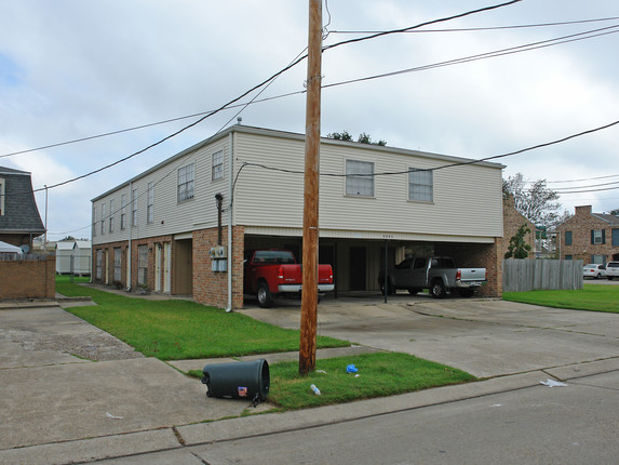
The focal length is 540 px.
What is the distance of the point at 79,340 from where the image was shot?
1088 cm

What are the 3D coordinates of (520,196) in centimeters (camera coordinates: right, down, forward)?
(2261, -389, 5829)

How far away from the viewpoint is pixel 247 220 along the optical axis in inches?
688

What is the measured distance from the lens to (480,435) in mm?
5536

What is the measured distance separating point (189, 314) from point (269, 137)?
6270 mm

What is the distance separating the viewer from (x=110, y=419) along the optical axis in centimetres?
601

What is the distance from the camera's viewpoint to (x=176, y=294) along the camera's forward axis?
75.7ft

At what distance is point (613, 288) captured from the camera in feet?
108

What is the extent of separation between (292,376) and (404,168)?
579 inches

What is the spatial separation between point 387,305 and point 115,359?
12419 mm

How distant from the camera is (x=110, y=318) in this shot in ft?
46.5

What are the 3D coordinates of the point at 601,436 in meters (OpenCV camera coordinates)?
(2.89, 2.02, 5.39)

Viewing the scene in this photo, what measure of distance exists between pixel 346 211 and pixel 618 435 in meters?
14.5

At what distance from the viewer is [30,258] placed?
18644 mm

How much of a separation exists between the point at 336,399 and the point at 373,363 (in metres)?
2.11

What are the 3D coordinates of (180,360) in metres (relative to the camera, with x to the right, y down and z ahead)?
(-2.16, 2.15, 9.10)

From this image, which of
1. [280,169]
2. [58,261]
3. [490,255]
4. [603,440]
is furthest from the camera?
[58,261]

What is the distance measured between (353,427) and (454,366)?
366 cm

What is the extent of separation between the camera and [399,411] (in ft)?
21.9

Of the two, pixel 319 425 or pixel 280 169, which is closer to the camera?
pixel 319 425

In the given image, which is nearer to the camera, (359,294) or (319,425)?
(319,425)

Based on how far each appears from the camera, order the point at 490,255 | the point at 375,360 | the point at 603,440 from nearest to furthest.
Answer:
1. the point at 603,440
2. the point at 375,360
3. the point at 490,255

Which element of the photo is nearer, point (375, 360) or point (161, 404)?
point (161, 404)
